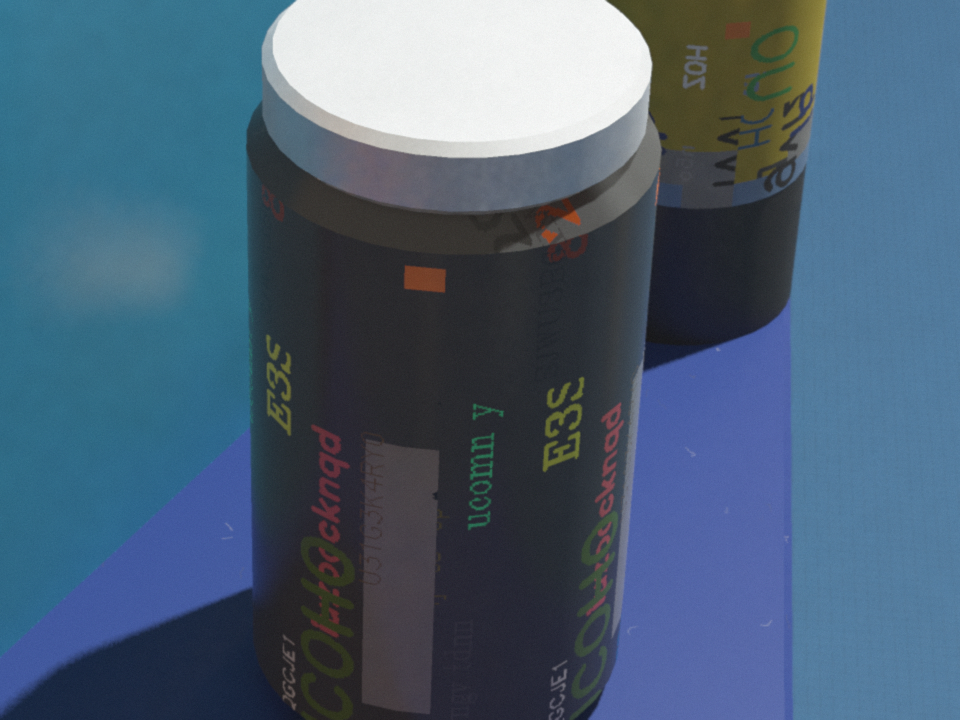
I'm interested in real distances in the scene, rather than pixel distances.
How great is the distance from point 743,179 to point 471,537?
6.66 inches

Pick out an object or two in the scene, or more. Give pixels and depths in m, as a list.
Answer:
- jar [446, 352]: 0.506 m

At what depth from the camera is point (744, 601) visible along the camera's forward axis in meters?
0.616

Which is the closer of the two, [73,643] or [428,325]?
[428,325]

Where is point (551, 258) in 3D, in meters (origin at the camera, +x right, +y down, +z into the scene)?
(0.013, -0.018, 0.499)

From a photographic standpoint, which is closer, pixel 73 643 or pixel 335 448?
pixel 335 448

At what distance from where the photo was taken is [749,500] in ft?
2.115

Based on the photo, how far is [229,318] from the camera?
634 mm

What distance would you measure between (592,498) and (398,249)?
0.075 meters

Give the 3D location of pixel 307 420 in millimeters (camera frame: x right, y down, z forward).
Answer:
(-32, 11, 527)

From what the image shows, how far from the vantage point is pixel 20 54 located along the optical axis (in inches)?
20.78

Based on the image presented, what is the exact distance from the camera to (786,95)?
66.1 centimetres

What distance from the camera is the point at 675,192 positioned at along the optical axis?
668 millimetres

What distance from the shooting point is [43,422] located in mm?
577

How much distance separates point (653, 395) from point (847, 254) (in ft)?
4.951

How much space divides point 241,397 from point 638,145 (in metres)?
0.170

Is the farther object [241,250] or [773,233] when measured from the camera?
[773,233]

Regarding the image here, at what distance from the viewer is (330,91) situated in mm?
498
